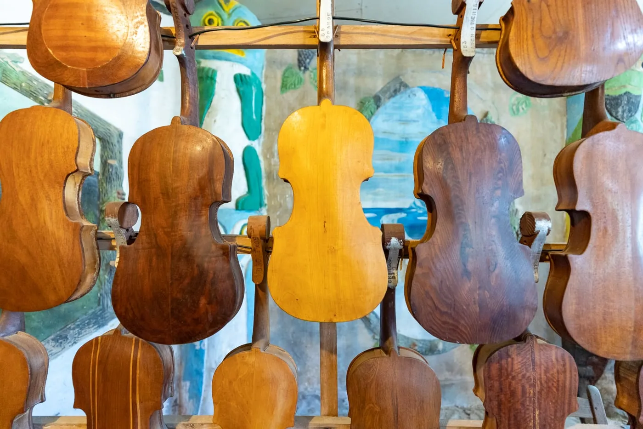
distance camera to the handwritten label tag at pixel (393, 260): 70 cm.
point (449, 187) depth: 64 cm.
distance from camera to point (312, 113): 67 cm.
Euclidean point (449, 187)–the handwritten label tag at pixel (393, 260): 15 cm.
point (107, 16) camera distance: 66 cm.
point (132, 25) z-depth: 67 cm.
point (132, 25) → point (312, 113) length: 32 cm.
